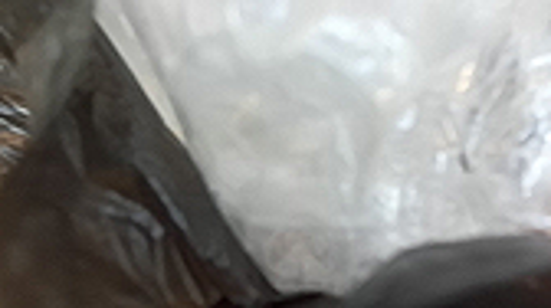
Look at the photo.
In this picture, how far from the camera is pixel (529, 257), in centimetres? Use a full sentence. From the lens, pixel (529, 257) is about 11.0 cm away.
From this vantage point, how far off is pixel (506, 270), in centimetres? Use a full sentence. From the viewpoint of this photo, pixel (506, 270) is 9.9 cm away.
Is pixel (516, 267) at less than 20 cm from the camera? yes
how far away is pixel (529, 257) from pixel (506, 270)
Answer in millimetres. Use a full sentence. As the crow flies, pixel (506, 270) to pixel (529, 257) is 20 mm.
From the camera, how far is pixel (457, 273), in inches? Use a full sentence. Pixel (457, 273) has a depth from the camera of 3.6 in.
